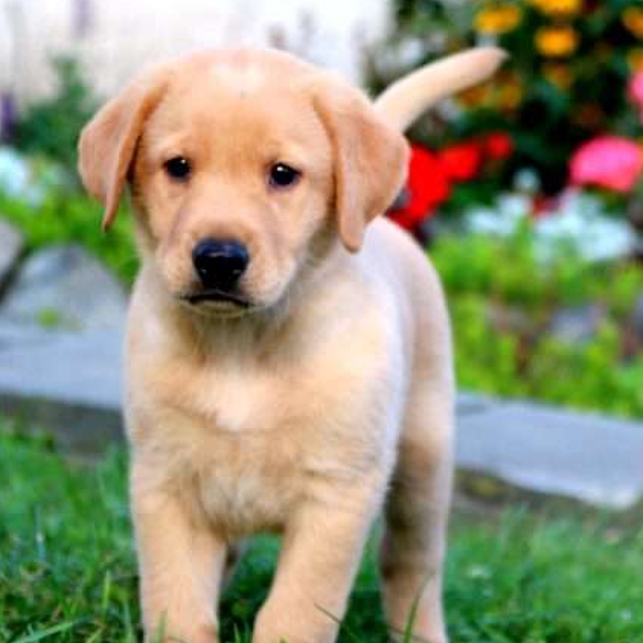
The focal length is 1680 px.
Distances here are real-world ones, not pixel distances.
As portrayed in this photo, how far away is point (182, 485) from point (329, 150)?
547 millimetres

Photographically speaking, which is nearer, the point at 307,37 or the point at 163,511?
the point at 163,511

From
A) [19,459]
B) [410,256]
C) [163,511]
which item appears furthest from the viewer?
[19,459]

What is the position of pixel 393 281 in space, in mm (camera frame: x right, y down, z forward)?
(119, -67, 2773)

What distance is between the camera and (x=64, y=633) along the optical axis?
2.53 meters

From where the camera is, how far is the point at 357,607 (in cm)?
311

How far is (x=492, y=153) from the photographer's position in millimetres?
7356

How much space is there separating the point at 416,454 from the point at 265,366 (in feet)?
1.58

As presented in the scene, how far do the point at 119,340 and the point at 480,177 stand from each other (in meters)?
2.46

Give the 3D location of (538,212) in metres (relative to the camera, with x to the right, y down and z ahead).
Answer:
(0.91, -0.46, 7.03)

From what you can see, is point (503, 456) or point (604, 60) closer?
point (503, 456)

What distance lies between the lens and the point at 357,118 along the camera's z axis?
249 cm

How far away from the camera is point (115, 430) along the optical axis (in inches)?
175

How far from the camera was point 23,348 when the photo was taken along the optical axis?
520cm

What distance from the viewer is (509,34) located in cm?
754

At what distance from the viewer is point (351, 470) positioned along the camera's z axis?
2486mm

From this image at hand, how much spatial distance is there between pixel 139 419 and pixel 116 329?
382cm

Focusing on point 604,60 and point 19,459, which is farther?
point 604,60

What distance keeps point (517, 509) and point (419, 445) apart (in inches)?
50.0

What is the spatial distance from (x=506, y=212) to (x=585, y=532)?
2.86 m

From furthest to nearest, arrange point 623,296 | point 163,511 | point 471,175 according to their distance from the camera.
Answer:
point 471,175 → point 623,296 → point 163,511

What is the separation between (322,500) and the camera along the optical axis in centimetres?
249

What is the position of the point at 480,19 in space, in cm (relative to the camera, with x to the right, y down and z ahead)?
(72, -137, 763)
